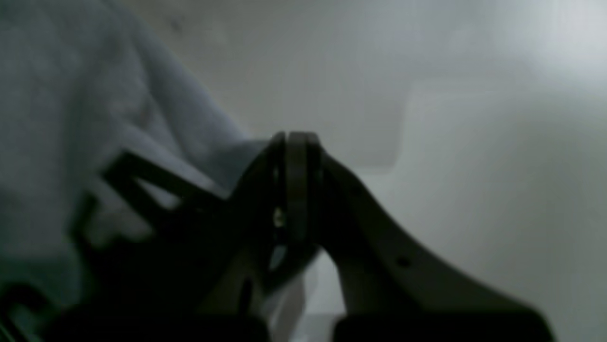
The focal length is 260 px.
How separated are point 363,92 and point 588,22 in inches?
4.06

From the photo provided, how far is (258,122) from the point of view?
114mm

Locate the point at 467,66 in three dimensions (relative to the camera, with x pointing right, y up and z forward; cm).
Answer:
(7.1, 4.6, 11.2)

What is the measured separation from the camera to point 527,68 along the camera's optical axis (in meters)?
0.113

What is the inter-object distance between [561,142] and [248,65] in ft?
0.478

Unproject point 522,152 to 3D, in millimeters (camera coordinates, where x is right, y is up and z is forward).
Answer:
(100, 9, 118)

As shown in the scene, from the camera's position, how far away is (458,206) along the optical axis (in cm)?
12.2

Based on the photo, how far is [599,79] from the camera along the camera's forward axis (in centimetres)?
11.4

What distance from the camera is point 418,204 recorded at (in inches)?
4.76

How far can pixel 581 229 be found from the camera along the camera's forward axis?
4.99 inches

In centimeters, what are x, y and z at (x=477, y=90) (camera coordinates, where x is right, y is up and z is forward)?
(7.6, 3.5, 11.4)

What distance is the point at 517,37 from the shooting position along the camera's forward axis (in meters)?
0.111

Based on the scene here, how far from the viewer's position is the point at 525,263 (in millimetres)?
129

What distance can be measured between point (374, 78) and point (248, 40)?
5.5 centimetres

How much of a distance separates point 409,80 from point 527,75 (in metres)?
0.053

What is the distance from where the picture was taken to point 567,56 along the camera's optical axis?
0.112 m

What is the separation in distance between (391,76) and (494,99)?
0.047 m

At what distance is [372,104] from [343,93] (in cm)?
1.4
